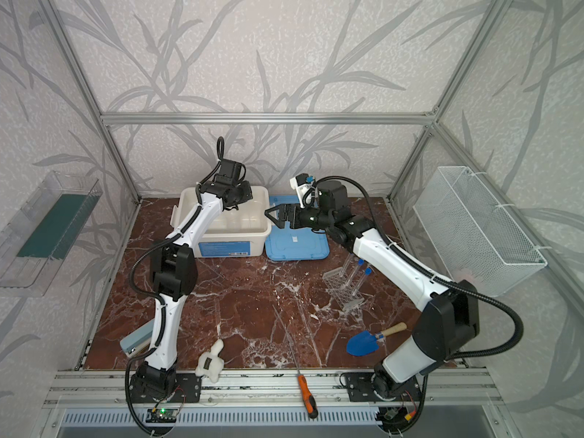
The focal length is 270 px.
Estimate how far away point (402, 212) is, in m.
1.222
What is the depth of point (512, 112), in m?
0.708
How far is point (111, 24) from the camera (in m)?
0.765
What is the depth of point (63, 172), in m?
0.818
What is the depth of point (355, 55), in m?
0.837
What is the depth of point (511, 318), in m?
0.419
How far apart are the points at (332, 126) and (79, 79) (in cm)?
87.1
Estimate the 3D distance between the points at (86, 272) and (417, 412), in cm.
107.8
